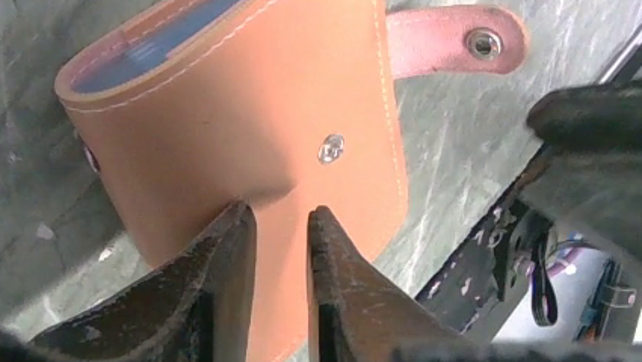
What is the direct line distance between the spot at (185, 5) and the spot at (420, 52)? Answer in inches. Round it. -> 3 in
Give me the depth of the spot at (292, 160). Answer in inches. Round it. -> 6 in
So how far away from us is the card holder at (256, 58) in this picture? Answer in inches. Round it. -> 5 in
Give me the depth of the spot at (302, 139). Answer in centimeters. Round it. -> 15 cm
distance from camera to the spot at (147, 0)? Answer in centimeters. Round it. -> 13 cm
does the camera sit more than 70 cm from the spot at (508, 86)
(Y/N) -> N
